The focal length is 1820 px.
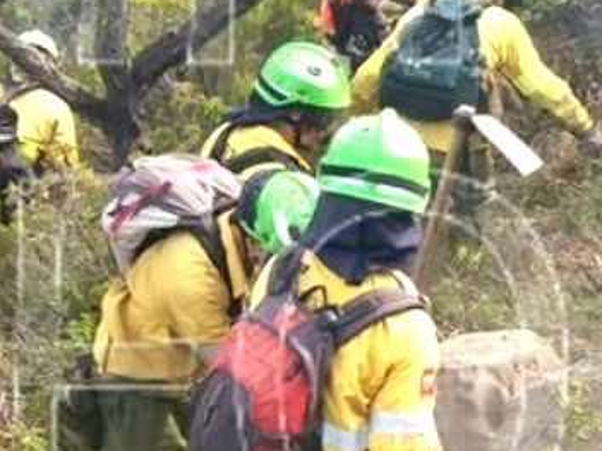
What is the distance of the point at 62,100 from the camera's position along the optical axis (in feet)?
29.2

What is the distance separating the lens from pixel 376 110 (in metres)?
6.92

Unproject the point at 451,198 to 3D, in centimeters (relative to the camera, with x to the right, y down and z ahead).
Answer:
(58, -11, 699)

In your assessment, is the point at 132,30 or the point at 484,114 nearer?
the point at 484,114

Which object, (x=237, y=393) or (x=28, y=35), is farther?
(x=28, y=35)

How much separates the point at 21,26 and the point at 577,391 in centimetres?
733

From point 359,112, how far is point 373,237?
3098 millimetres

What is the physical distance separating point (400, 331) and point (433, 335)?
0.11m

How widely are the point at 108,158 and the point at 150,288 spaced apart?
16.0 ft

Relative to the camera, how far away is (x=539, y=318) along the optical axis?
21.7ft

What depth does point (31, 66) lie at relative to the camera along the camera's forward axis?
8903 millimetres

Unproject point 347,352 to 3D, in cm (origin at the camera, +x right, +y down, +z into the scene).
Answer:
(10, 27, 386)

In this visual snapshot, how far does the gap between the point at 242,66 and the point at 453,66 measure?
3907 millimetres

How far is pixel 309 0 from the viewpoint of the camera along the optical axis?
422 inches

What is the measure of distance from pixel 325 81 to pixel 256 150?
0.31 meters

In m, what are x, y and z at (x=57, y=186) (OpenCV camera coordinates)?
(-1.06, -0.17, 7.91)

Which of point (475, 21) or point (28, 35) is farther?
point (28, 35)

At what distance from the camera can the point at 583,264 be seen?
7136 millimetres

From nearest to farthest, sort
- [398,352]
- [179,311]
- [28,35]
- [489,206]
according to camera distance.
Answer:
[398,352]
[179,311]
[489,206]
[28,35]

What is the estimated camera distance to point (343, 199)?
3.95 m

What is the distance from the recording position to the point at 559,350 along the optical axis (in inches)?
248

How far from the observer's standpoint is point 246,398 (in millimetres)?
3868

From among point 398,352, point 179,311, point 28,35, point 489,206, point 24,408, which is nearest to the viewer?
point 398,352
